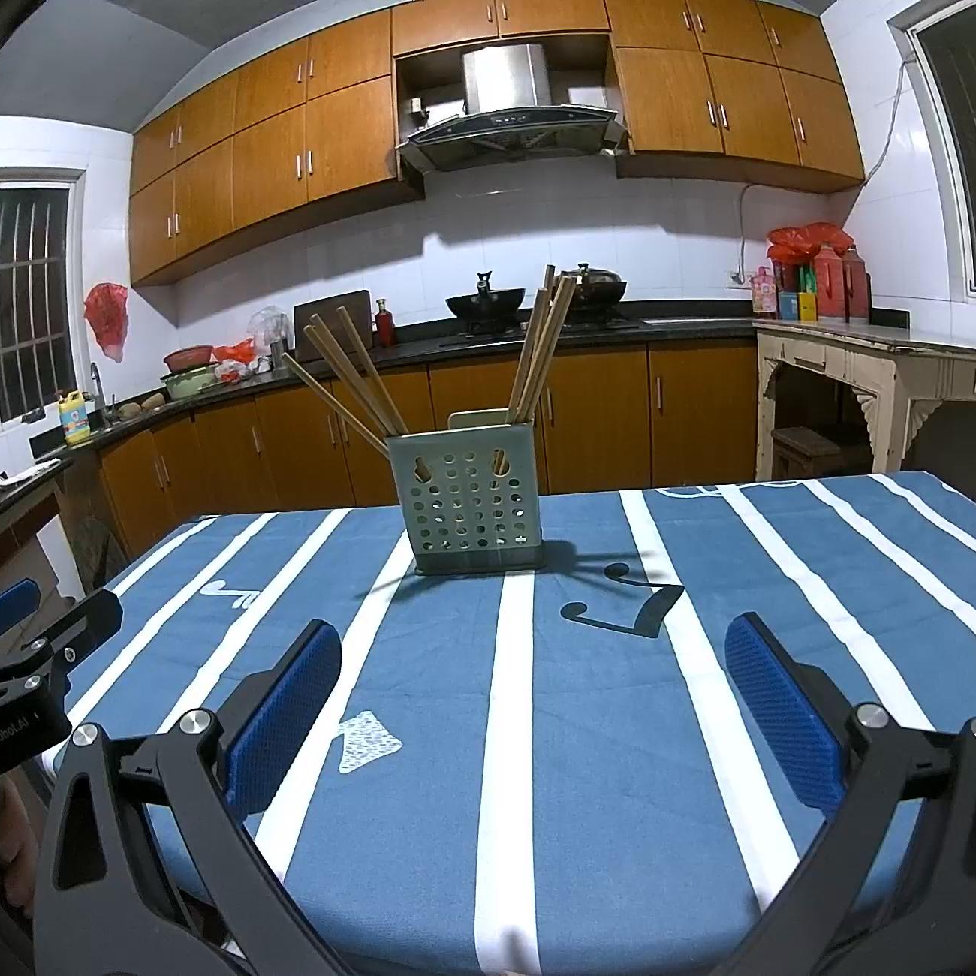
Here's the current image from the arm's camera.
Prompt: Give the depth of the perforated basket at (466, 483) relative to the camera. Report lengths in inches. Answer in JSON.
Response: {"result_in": 16.3}

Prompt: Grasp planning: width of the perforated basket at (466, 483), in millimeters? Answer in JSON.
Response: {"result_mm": 129}

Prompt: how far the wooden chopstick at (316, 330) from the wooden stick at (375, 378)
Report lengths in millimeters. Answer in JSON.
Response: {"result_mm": 66}

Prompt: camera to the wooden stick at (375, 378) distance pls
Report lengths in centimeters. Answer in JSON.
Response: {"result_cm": 37.2}

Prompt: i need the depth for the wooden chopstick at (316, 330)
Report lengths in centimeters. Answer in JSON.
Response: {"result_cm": 33.6}

